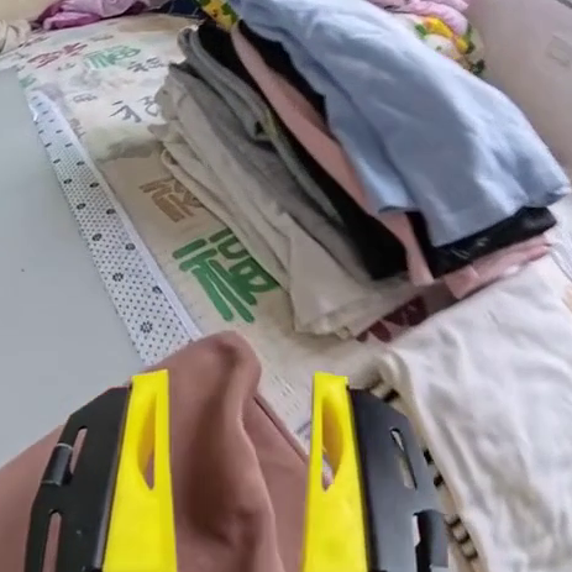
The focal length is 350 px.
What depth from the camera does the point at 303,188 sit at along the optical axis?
0.318 meters

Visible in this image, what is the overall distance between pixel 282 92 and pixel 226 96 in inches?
2.79

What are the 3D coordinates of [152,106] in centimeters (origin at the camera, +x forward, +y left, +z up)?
(52.2, 20.8, 30.8)

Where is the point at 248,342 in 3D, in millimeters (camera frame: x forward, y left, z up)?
(269, 29, -44)

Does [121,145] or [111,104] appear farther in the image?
[111,104]

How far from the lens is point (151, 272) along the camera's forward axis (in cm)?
29.6

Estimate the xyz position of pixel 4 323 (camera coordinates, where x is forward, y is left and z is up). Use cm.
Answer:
(23.1, 23.6, -1.9)

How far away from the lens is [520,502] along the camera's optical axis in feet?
0.666

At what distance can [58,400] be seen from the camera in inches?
7.82

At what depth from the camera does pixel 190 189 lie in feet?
1.231

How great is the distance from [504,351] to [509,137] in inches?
7.55

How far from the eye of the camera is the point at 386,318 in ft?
0.989

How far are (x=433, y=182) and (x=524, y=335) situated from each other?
0.554ft

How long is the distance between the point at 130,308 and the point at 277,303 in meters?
0.126

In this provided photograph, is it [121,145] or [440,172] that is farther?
[121,145]

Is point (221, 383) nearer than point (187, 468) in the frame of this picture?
No

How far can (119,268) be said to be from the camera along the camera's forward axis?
0.292 metres

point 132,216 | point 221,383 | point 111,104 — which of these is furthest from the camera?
point 111,104

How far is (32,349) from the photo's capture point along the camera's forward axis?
22.2 cm

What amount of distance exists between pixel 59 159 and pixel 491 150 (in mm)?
485

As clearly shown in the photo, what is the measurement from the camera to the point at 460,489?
0.686 feet

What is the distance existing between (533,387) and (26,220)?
528mm

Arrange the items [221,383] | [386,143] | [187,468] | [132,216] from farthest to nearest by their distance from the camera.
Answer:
[132,216] → [386,143] → [221,383] → [187,468]
